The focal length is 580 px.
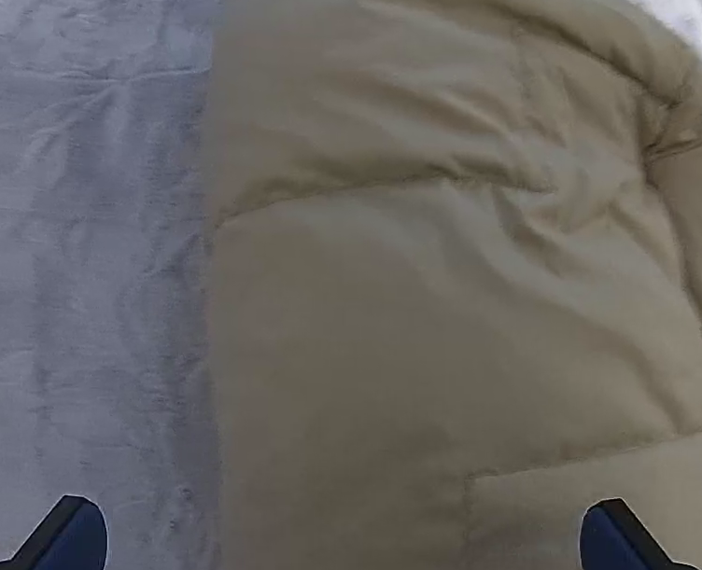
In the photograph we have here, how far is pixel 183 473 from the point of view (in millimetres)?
192

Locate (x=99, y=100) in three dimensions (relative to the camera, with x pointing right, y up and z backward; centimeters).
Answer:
(-10.2, 7.7, -21.3)

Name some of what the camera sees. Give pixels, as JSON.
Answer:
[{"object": "beige puffer jacket", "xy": [457, 307]}]

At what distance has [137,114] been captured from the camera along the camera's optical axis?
21.8cm

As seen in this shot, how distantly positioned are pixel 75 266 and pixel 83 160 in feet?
0.142

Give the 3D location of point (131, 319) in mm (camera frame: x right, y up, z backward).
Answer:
(-80, -12, -199)

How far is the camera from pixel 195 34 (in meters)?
0.237

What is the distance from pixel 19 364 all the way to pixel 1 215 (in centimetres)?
5.8

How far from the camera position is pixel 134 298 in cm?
20.2

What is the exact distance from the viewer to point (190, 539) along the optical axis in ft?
0.611

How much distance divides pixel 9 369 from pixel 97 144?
94mm

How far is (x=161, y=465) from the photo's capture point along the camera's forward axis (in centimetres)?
19.0

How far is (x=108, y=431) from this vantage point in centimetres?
18.6

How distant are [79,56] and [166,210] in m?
0.083

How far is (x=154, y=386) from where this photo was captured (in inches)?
7.73
